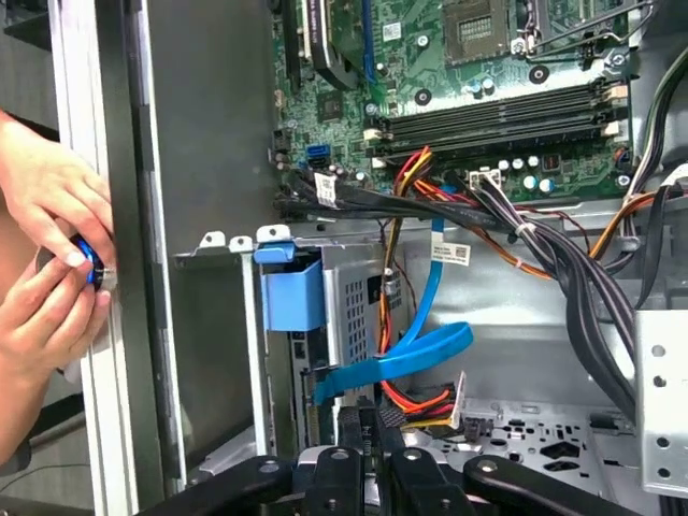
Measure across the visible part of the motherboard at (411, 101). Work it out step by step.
Actual span ≈ 24.3 cm
Edges: (274, 101), (628, 101)
Apparent span = 628 − 274 = 354 px
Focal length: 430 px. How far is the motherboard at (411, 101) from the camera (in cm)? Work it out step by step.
Depth = focal length × actual span / apparent span = 430 × 24.3 / 354 = 29.5 cm
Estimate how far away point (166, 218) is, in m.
0.219
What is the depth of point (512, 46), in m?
0.276
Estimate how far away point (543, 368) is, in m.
0.296
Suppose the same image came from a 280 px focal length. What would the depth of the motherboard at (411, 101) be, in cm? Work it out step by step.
Depth = focal length × actual span / apparent span = 280 × 24.3 / 354 = 19.2 cm
